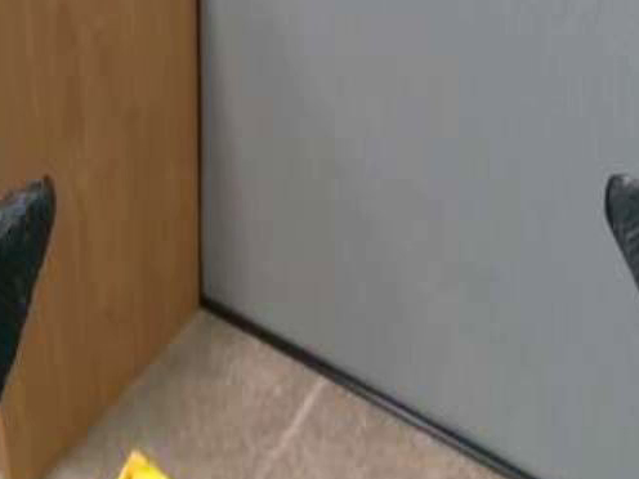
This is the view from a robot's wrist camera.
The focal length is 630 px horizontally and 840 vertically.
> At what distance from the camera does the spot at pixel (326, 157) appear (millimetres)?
around 680 mm
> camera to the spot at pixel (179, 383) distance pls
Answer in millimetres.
around 753 mm
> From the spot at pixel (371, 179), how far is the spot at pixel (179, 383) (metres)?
around 0.298 m
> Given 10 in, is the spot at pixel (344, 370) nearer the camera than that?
no
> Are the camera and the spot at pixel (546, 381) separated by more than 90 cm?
no
